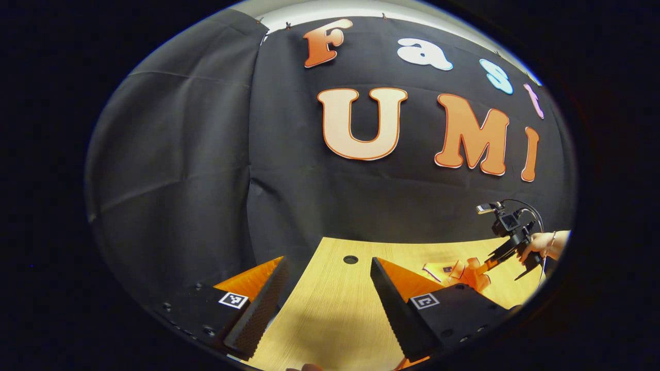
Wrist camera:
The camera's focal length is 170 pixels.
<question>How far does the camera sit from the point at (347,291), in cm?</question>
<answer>41.5 cm</answer>
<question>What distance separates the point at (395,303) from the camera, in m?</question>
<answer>0.073 m</answer>
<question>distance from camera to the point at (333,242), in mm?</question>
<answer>720 mm</answer>
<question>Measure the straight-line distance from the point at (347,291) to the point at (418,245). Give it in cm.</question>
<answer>43.0 cm</answer>
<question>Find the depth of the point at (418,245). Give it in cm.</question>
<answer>64.8 cm</answer>
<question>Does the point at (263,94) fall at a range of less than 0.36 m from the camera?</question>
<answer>no</answer>
